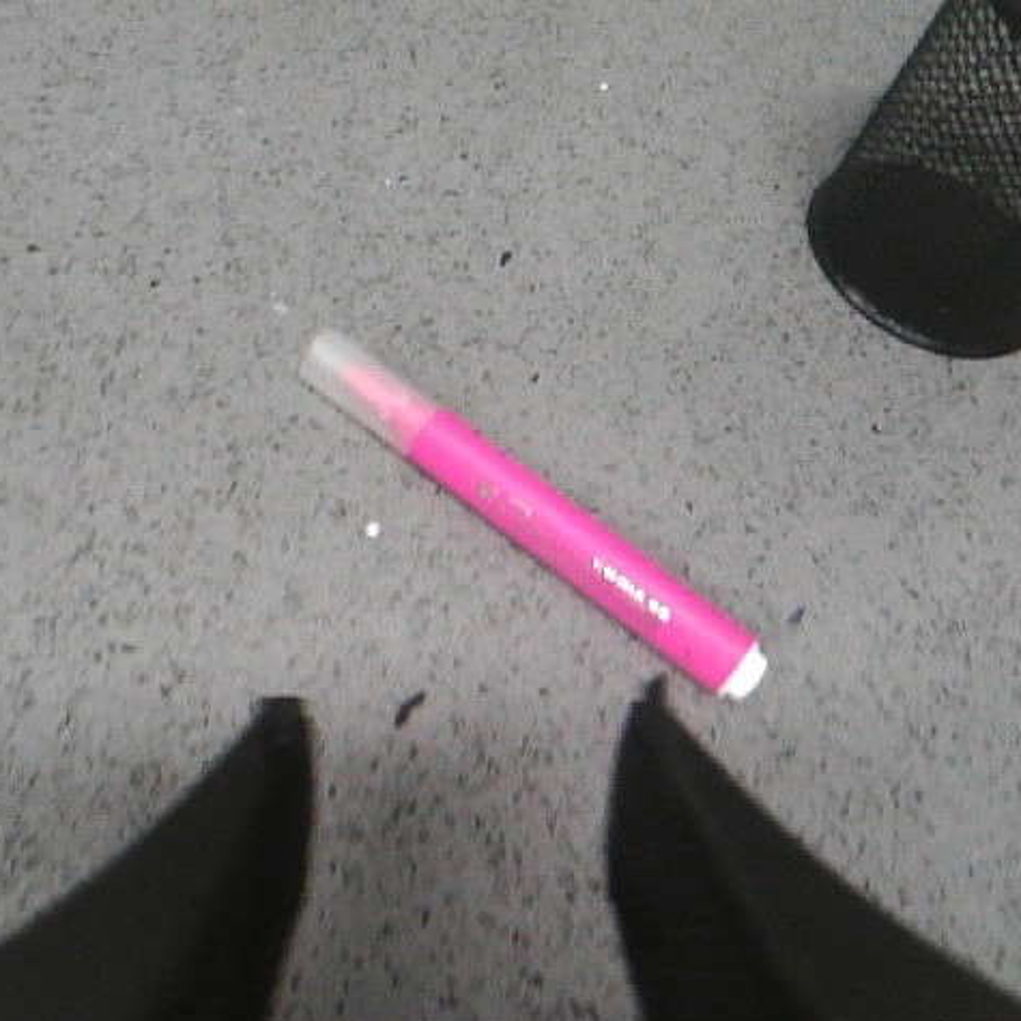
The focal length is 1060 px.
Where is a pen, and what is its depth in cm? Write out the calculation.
Pixel: (529, 514)
Edges: (306, 350), (760, 684)
Span in pixels = √((760 - 306)² + (684 - 350)²) = 564 px
Physical span ≈ 13.4 cm
Depth = focal length · physical span / span in pixels = 1060 · 13.4 / 564 = 25.2 cm
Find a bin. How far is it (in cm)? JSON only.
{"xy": [981, 181], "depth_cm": 28.6}
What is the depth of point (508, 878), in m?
0.219
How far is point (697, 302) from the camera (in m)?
0.314
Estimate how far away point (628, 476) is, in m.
0.277
